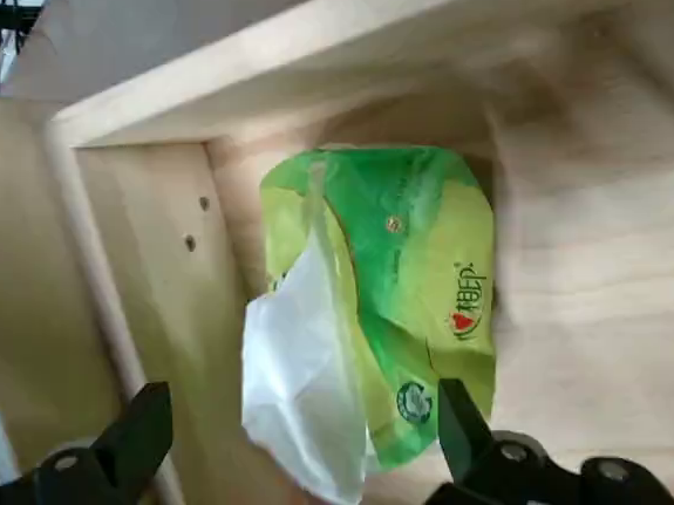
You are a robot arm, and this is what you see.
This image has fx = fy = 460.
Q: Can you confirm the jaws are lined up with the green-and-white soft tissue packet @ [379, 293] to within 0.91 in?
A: nope
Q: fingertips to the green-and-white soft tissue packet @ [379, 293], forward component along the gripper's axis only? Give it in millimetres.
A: 16
